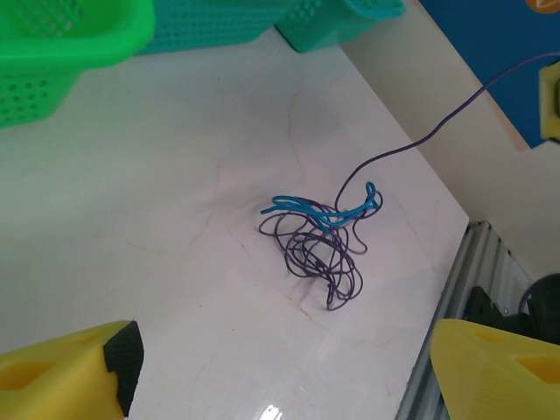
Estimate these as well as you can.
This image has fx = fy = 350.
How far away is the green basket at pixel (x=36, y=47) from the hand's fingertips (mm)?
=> 149
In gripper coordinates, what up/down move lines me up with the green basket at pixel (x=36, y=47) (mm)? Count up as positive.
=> 71
